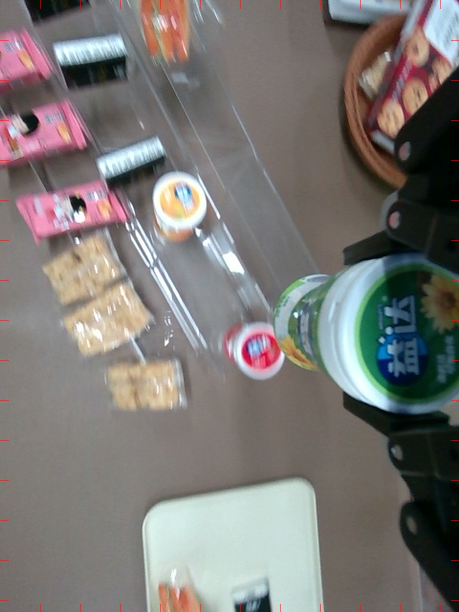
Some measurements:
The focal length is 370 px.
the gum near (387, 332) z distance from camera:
116 mm
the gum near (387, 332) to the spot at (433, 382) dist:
23 mm
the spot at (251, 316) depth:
573 mm
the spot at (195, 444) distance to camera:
552 mm
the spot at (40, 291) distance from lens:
512 mm
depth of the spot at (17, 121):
449 mm
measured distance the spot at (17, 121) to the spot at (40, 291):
216 mm
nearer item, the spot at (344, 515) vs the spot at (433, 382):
The spot at (433, 382)
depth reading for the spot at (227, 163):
571 mm
